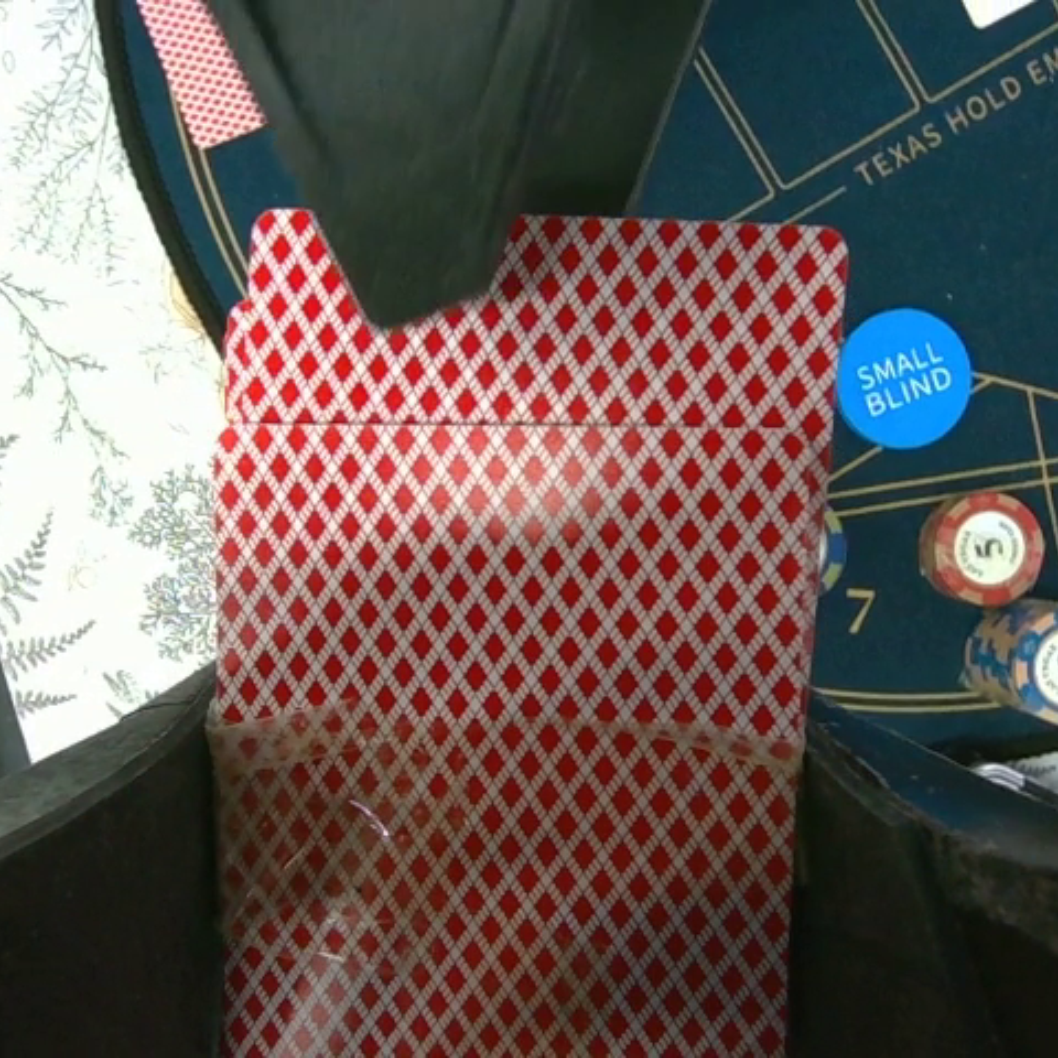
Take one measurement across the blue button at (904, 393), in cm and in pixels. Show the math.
Real span ≈ 5.0 cm
Opposite edges: (904, 309), (904, 448)
Apparent span = 448 - 309 = 139 px
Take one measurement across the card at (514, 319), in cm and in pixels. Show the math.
Real span ≈ 6.4 cm
Opposite edges: (248, 315), (841, 325)
Apparent span = sqrt((841 - 248)^2 + (325 - 315)^2) = 593 px
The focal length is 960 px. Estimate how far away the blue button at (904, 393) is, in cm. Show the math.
Depth = focal length * real span / apparent span = 960 * 5.0 / 139 = 34.5 cm
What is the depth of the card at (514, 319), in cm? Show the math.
Depth = focal length * real span / apparent span = 960 * 6.4 / 593 = 10.4 cm
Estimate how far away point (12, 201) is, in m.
0.34
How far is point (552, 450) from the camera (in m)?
0.10
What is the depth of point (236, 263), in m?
0.34
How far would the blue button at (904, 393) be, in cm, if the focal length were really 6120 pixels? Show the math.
Depth = focal length * real span / apparent span = 6120 * 5.0 / 139 = 220.1 cm
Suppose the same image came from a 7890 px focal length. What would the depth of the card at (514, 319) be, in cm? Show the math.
Depth = focal length * real span / apparent span = 7890 * 6.4 / 593 = 85.2 cm
